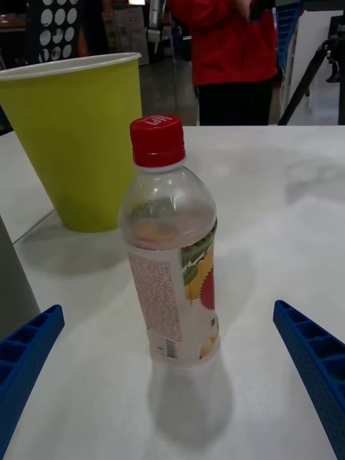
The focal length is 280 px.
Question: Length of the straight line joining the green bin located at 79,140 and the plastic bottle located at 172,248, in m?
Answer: 0.249 m

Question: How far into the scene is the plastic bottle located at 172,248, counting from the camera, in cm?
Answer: 17.4 cm

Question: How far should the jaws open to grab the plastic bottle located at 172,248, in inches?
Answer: 2.3 in

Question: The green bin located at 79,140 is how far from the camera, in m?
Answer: 0.355 m

